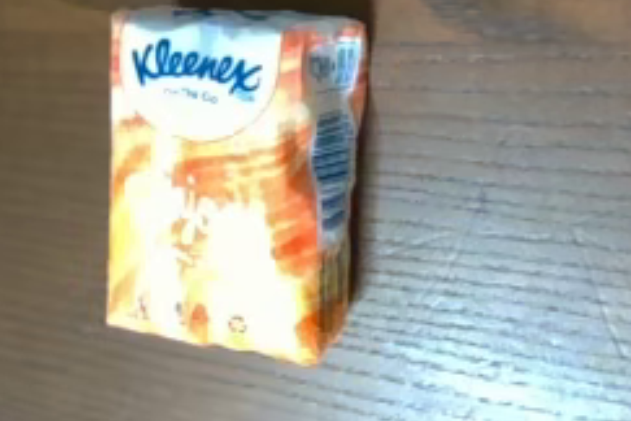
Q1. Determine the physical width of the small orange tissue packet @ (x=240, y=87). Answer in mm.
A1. 52 mm.

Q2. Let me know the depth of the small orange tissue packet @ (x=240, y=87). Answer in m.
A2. 0.169 m.

